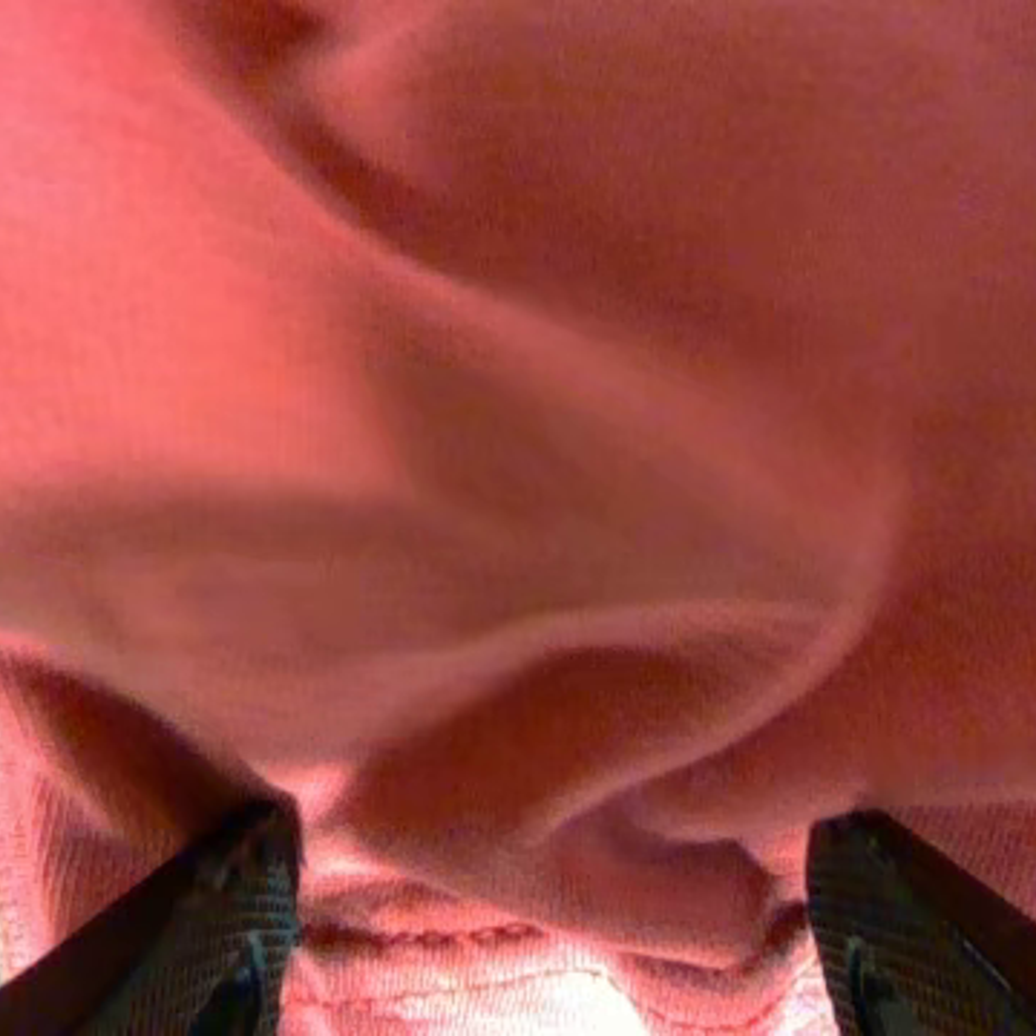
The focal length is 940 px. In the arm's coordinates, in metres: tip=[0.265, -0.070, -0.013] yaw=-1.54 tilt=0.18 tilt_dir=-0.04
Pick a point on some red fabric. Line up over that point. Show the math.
Red fabric: pixel (605, 433)
Where the gripper would land: (542, 850)
Offset right in the image: about 0.005 m
Offset up in the image: about 0.044 m
Image right, in the arm's axes = (cos(yaw), sin(yaw)) = (cos(-1.54), sin(-1.54)) = (0.031, -1.000)
Image up, in the arm's axes = (-sin(yaw), cos(yaw)) = (1.000, 0.031)
Move = offset right * image right + offset up * image up = 0.005 * (0.031, -1.000) + 0.044 * (1.000, 0.031) = (0.044, -0.004) m
Target = tip + move = (0.265, -0.070) + (0.044, -0.004) = (0.309, -0.074) m
Distance to move = sqrt(0.044^2 + (-0.004)^2) = 0.044 m
Lined up before the move (within 0.02 m)? 0.044 >= 0.02, so no
